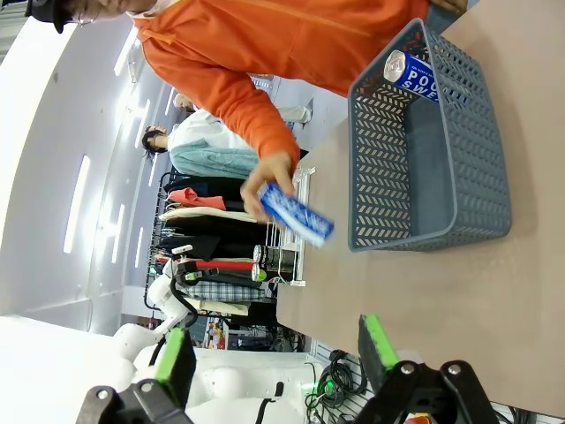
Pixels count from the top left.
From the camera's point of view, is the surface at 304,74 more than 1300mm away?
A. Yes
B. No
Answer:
B
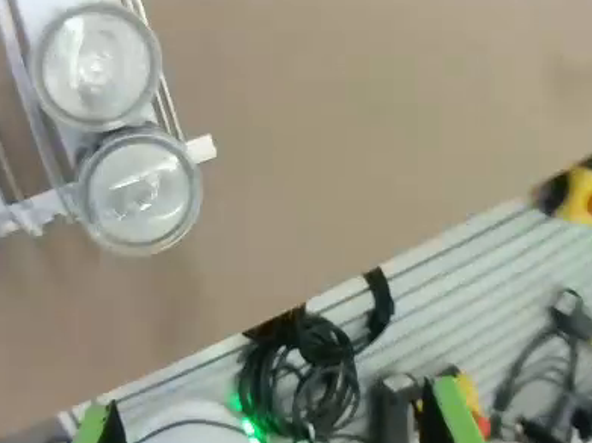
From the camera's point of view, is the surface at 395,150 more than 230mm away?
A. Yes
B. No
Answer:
A
